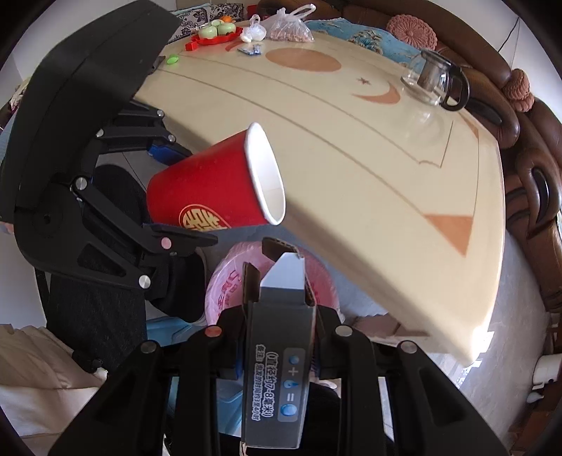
From where the camera stands, is pixel <233, 239> or pixel <379, 209> closer?
[A] pixel <233, 239> [B] pixel <379, 209>
B
For this photo, is pixel <197, 161> or pixel <371, 262> closer to the camera?
[A] pixel <197, 161> [B] pixel <371, 262>
A
How far off is pixel <302, 379> from whoever took this picture?
[A] 7.1 cm [B] 3.1 cm [C] 10.7 cm [D] 4.7 cm
A
